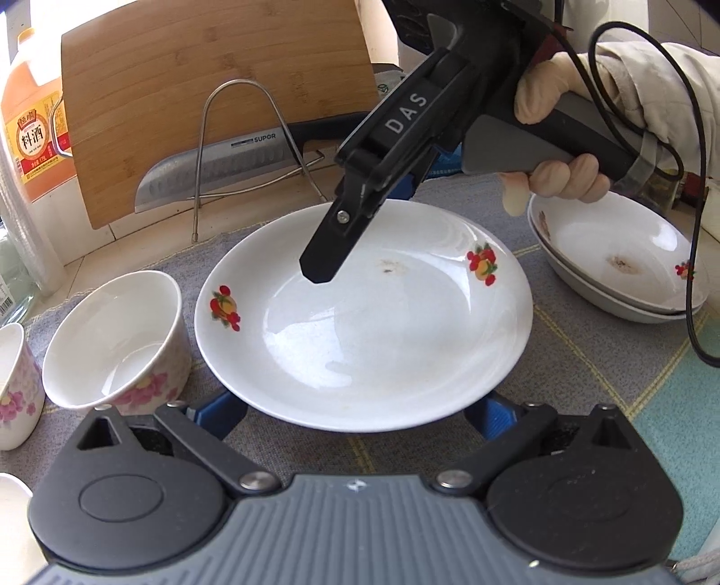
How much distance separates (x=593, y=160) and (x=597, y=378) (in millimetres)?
129

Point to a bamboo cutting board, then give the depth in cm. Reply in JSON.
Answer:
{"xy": [165, 83], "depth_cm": 24.9}

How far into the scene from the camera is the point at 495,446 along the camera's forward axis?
0.070 metres

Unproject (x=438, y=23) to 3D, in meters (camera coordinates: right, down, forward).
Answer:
(0.041, -0.140, 0.120)

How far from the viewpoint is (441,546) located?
41 mm

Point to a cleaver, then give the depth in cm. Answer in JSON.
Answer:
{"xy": [215, 170], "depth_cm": 30.2}

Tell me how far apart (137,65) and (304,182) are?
25.8 centimetres

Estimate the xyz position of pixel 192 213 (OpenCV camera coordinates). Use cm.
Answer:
(-20.5, -11.1, 37.6)

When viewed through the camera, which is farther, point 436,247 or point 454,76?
point 436,247

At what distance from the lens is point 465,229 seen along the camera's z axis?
0.196 m

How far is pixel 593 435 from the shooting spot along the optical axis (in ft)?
0.217

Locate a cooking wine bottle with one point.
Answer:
(31, 135)

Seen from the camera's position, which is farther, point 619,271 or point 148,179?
point 148,179

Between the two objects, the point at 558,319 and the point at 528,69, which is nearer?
the point at 528,69

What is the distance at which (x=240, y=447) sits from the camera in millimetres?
158

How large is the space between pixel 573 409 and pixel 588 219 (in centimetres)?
21.1

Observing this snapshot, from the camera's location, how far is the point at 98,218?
0.266 metres

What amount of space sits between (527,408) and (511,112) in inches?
5.54

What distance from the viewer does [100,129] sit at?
23.5 centimetres

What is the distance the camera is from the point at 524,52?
11.9cm
